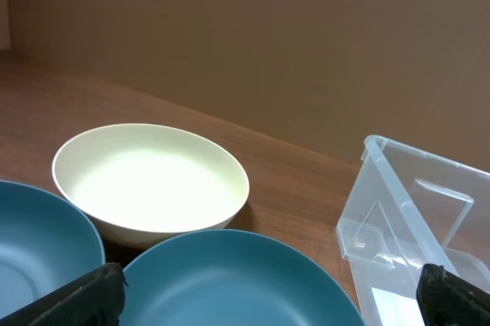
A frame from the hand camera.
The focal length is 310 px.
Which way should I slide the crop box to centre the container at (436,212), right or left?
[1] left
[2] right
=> 2
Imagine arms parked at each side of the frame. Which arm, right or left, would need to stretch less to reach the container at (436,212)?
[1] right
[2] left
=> 1
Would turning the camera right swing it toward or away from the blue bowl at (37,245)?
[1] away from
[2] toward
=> 1
